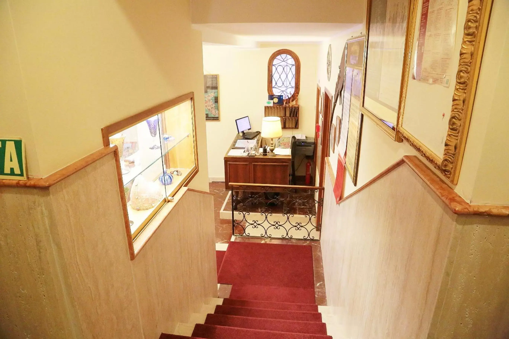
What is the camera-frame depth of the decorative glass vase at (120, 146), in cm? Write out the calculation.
Edge pixels: (117, 135), (122, 174)
Actual size across the line of sight ~ 21.1 cm
Size in the image = sqrt((122 - 117)**2 + (174 - 135)**2) = 39 px
Focal length ~ 340 px
Depth = focal length * actual size / size in the image = 340 * 21.1 / 39 = 183.9 cm
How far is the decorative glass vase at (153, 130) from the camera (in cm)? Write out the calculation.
Edge pixels: (152, 117), (156, 149)
Actual size across the line of sight ~ 20.7 cm
Size in the image = sqrt((156 - 152)**2 + (149 - 117)**2) = 32 px
Depth = focal length * actual size / size in the image = 340 * 20.7 / 32 = 219.9 cm
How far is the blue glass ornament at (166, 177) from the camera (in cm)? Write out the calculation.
Edge pixels: (170, 173), (162, 184)
Actual size across the line of sight ~ 10.0 cm
Size in the image = sqrt((170 - 162)**2 + (184 - 173)**2) = 14 px
Depth = focal length * actual size / size in the image = 340 * 10.0 / 14 = 242.9 cm
